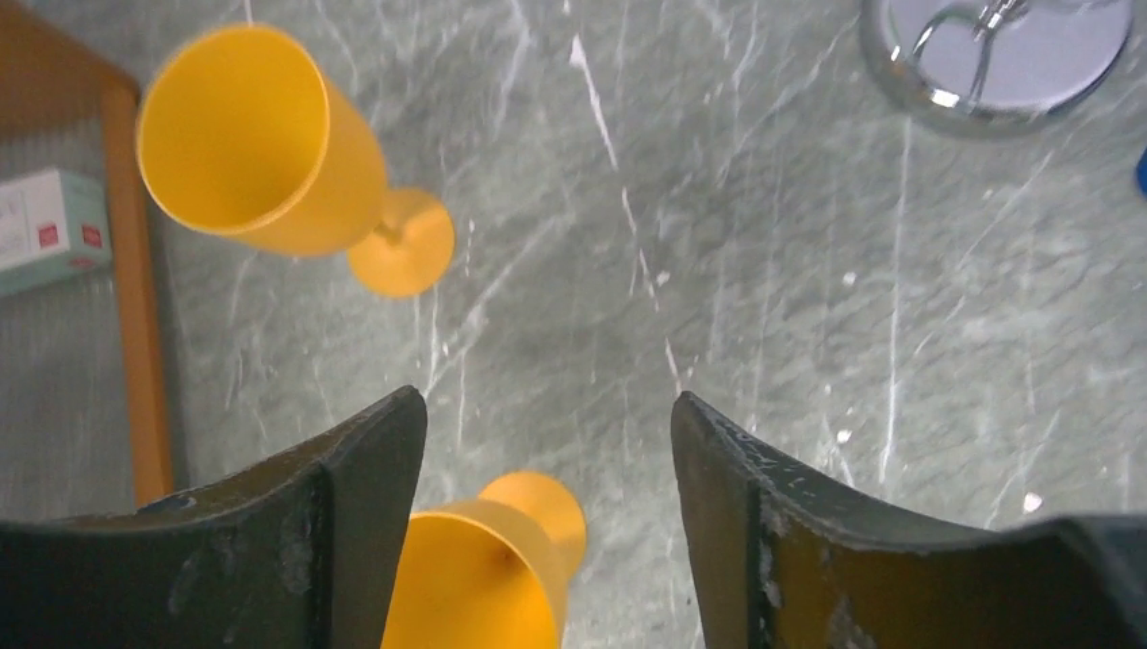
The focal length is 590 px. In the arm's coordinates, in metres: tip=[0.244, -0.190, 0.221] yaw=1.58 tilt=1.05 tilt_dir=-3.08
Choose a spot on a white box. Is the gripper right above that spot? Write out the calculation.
White box: pixel (48, 230)
Going straight down, the gripper lands at: (590, 412)
Error right in the picture ~ -0.335 m
Error up in the picture ~ 0.105 m
Picture right, in the arm's axes = (cos(yaw), sin(yaw)) = (cos(1.58), sin(1.58)) = (-0.009, 1.000)
Picture up, in the arm's axes = (-sin(yaw), cos(yaw)) = (-1.000, -0.009)
Move = error right * picture right + error up * picture up = -0.335 * (-0.009, 1.000) + 0.105 * (-1.000, -0.009) = (-0.102, -0.336) m
New position = tip + move = (0.244, -0.190) + (-0.102, -0.336) = (0.142, -0.526) m
Distance to move = sqrt((-0.102)**2 + (-0.336)**2) = 0.351 m
Lined up (within 0.02 m)? 0.351 >= 0.02, so no
